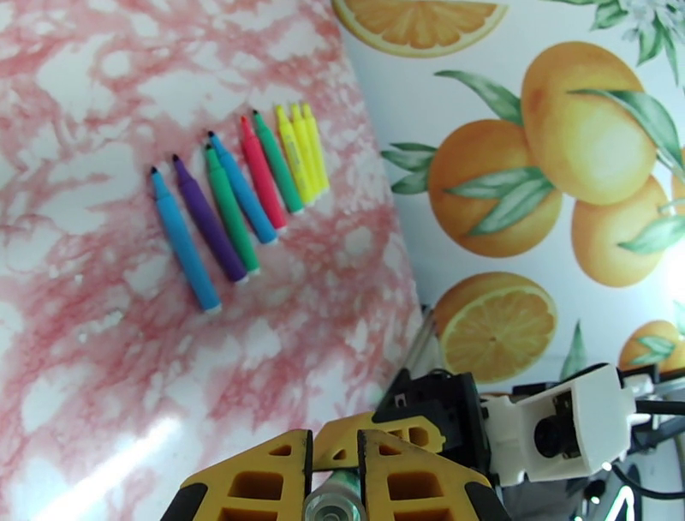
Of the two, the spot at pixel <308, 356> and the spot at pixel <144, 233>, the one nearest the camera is the spot at pixel <144, 233>.
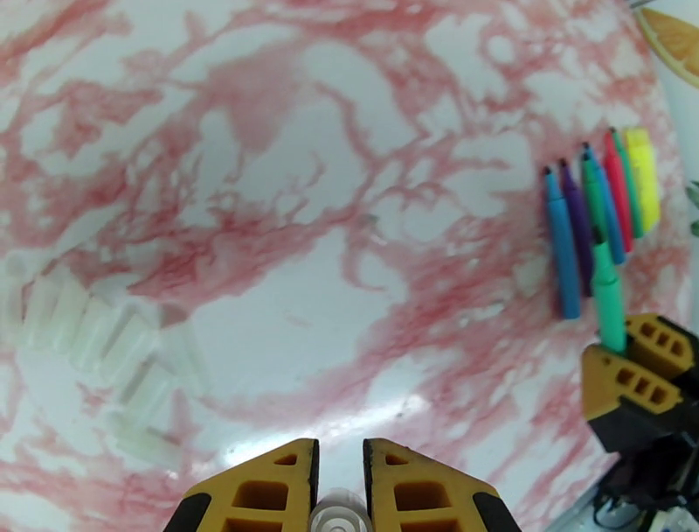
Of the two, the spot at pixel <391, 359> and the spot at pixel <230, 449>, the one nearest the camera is the spot at pixel <230, 449>.
